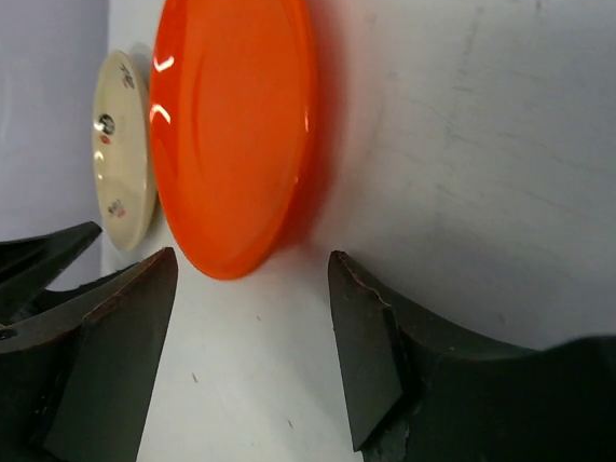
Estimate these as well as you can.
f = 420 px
L/R offset to the orange-red plate at pixel column 233, row 111 (centimeters) = left by 1
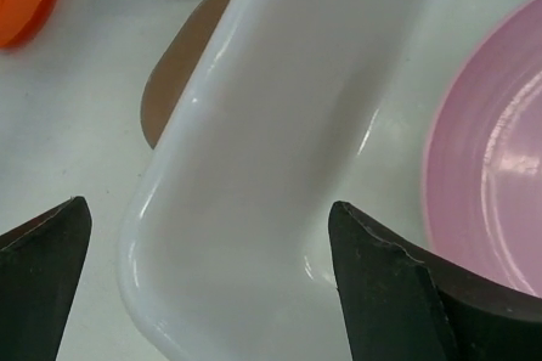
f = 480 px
L/R offset to the pink plate at pixel column 532, row 174 (centimeters) = right by 15
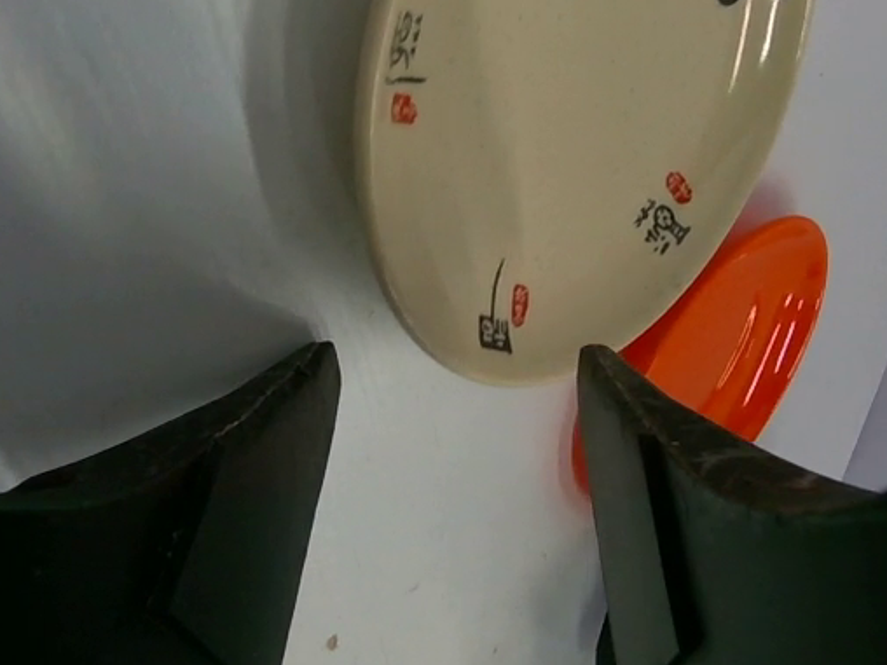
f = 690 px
L/R offset to the cream plate at pixel column 578, row 84 (centimeters) = right by 3
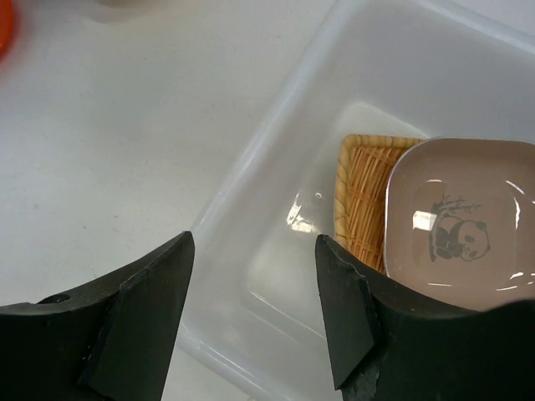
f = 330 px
L/R offset to the brown rounded-square plate at pixel column 460, row 225 (centimeters) = right by 18
